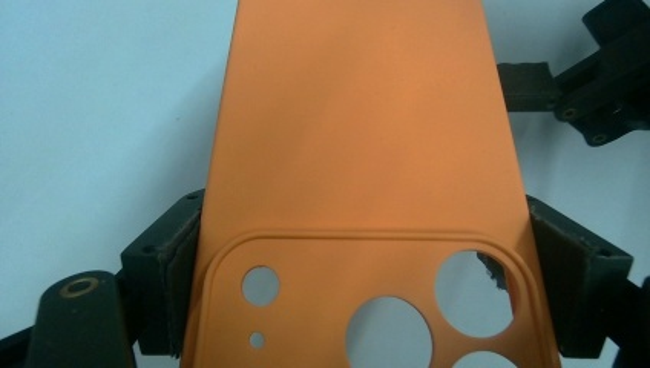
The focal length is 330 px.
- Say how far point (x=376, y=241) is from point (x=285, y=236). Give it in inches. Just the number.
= 0.7
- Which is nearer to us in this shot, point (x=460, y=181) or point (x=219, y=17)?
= point (x=460, y=181)
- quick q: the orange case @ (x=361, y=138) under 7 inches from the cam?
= Yes.
